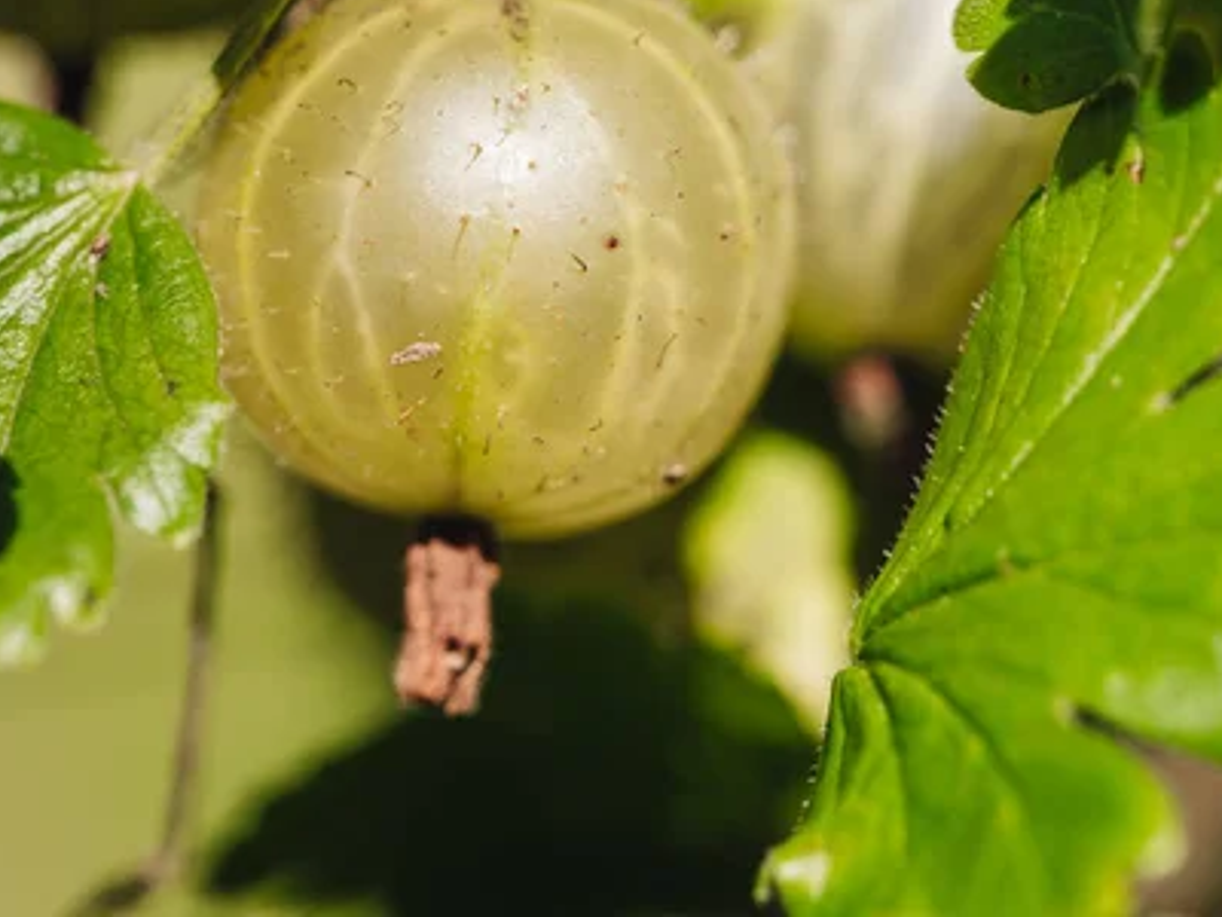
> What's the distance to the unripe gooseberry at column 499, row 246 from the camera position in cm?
8
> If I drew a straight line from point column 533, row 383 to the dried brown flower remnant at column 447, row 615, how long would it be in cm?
1
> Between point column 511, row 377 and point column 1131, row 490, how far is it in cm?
2
